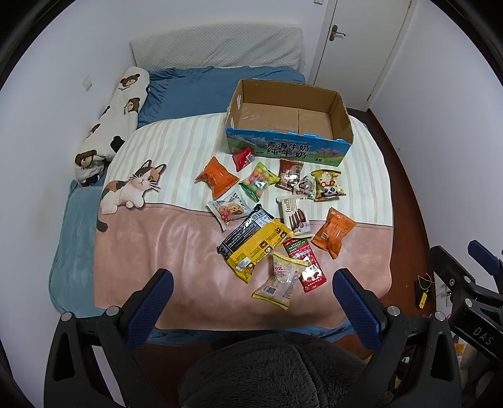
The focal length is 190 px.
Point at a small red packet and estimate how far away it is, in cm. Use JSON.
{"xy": [243, 158], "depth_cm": 48.7}
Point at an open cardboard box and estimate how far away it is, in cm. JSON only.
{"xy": [283, 149], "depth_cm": 46.7}
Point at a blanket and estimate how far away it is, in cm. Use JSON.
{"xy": [163, 251], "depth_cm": 43.1}
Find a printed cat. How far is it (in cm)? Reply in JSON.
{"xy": [130, 191], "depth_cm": 46.8}
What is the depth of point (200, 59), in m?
1.214
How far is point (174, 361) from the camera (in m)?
0.888
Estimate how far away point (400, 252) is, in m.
1.225
